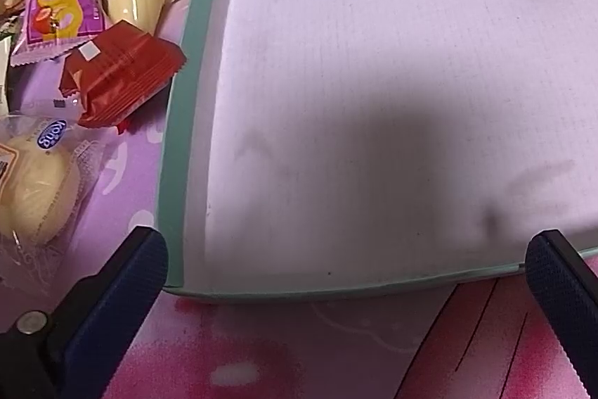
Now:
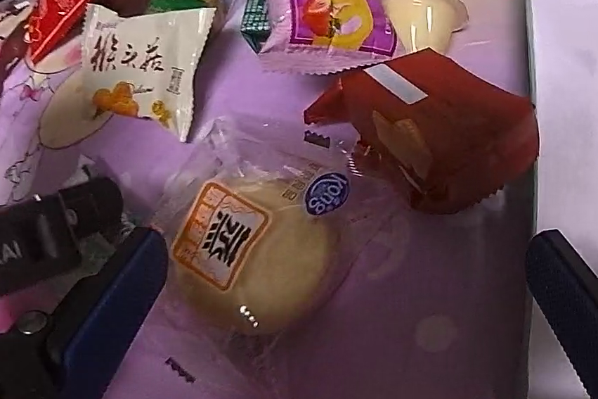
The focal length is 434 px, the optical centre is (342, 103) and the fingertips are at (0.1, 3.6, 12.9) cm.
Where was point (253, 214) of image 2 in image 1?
[9, 154]
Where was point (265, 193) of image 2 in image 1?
[17, 141]
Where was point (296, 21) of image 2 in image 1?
[30, 29]
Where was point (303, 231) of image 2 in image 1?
[41, 160]
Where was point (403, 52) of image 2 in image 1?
[106, 28]
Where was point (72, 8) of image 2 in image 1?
out of view
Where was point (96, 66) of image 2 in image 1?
out of view
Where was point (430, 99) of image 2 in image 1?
[100, 54]
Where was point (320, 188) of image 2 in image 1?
[47, 131]
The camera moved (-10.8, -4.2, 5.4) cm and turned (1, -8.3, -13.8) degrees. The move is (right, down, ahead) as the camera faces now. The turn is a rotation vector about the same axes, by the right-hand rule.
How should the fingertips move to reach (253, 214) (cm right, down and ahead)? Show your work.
Match in image 1: (9, 154)
Lens distortion: too large to triangulate
Estimated depth: about 12.8 cm
Right of the camera = (x - centre x) * depth / focal length = (253 - 342) * 12.8 / 434 = -2.6 cm
Down from the camera = (y - centre y) * depth / focal length = (214 - 103) * 12.8 / 434 = 3.3 cm
Offset = (right, down, depth) - fingertips = (-2.6, 3.3, 12.8) - (0.1, 3.6, 12.9) = (-2.7, -0.3, -0.1) cm
Between the fingers? maybe
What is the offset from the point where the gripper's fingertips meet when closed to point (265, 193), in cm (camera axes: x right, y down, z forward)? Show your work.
Match in image 1: (17, 141)
Lens distortion: too large to triangulate
Estimated depth: about 13.5 cm
Right of the camera = (x - centre x) * depth / focal length = (265 - 342) * 13.5 / 434 = -2.4 cm
Down from the camera = (y - centre y) * depth / focal length = (193 - 103) * 13.5 / 434 = 2.8 cm
Offset = (right, down, depth) - fingertips = (-2.4, 2.8, 13.5) - (0.1, 3.6, 12.9) = (-2.5, -0.8, 0.6) cm
Between the fingers? maybe
